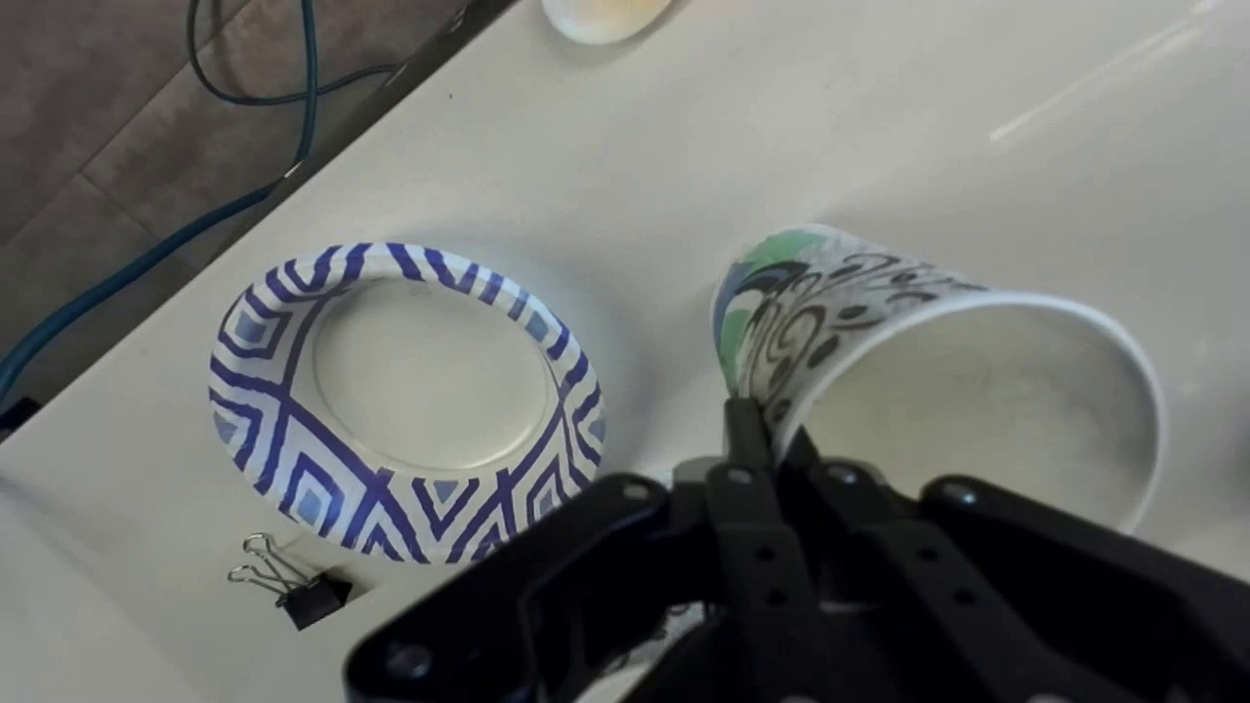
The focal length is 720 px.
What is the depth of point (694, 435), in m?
0.33
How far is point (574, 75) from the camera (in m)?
0.24
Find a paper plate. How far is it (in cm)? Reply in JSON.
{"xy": [405, 396], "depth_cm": 31.1}
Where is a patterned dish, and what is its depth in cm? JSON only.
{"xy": [405, 511], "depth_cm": 32.0}
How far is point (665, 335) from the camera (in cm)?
29.9
